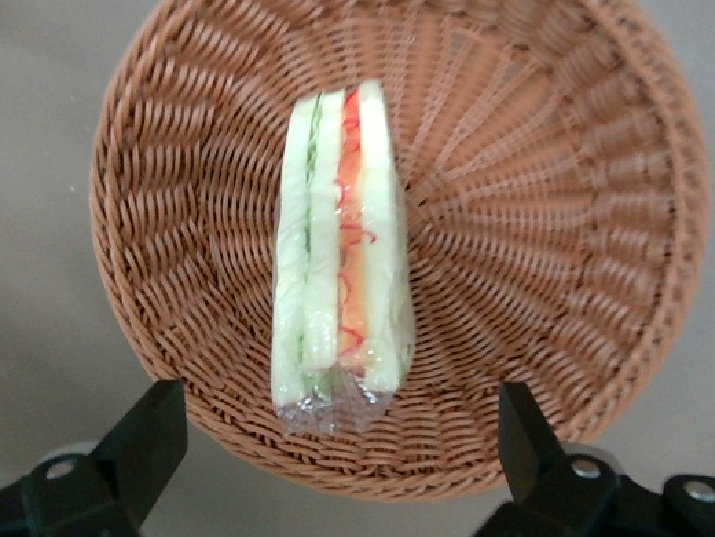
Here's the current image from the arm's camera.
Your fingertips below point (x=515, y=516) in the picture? No.
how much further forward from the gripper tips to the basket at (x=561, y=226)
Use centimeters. Ignoring sideways offset, the basket at (x=561, y=226) is ahead of the fingertips along the approach axis by 13.1 cm.
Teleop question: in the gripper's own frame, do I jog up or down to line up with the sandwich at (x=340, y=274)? To aim directly at the sandwich at (x=340, y=274), the end effector must shift, in its own frame, up.
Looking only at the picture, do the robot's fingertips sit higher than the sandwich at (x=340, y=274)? No.
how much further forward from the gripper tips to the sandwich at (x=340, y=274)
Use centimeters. Ignoring sideways offset, the sandwich at (x=340, y=274) is ahead of the fingertips along the approach axis by 4.9 cm.
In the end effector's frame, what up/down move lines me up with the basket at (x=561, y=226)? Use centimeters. The gripper's vertical error to the basket at (x=561, y=226), expressed in its own frame, is 2.7 cm up.
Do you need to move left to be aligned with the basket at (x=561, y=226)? no
